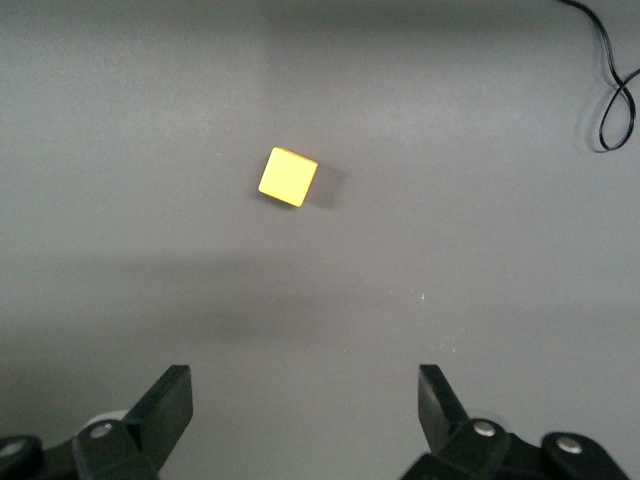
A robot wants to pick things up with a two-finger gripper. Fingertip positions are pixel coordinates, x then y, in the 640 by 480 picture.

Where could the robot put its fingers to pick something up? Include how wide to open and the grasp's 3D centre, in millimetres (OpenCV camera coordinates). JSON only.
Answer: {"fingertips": [[260, 164], [319, 188]], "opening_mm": 72, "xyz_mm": [-38, -76, 449]}

